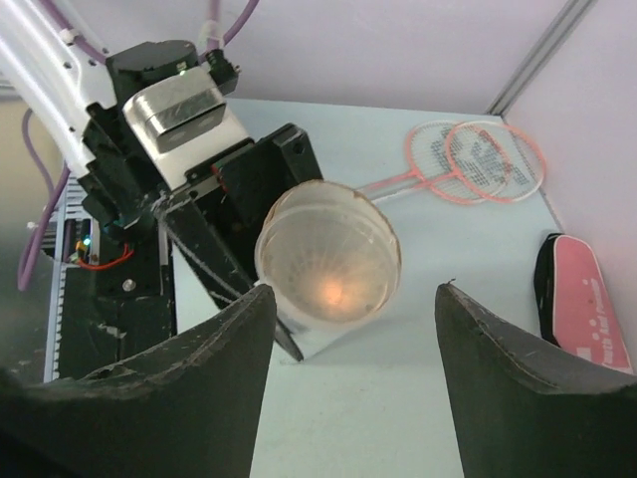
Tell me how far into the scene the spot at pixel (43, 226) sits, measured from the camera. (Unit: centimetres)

Maybe 45.8 cm.

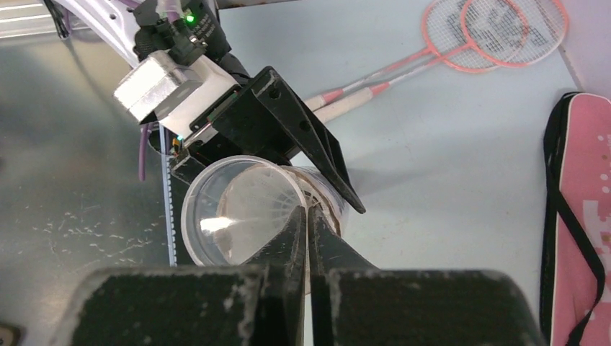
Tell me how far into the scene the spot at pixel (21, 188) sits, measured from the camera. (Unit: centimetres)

Maybe 52.1 cm.

